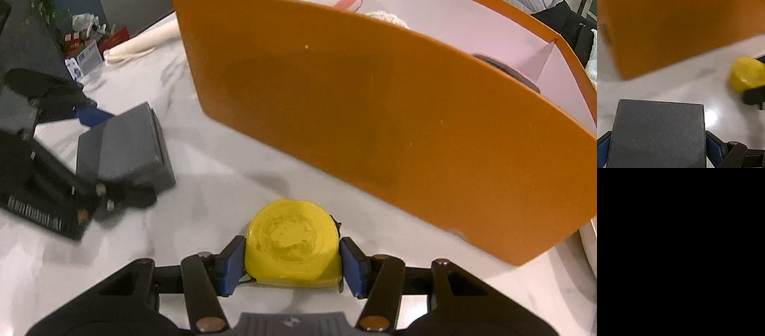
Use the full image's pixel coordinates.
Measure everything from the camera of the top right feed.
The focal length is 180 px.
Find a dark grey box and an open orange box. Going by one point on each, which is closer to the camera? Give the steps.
Dark grey box: at (659, 140), depth ≈ 11.8 cm
Open orange box: at (683, 18), depth ≈ 16.5 cm
Comparison: 11.8 < 16.5
Closer to the camera: dark grey box
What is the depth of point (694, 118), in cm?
12.8
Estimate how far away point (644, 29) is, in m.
0.156
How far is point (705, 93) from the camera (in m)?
0.192
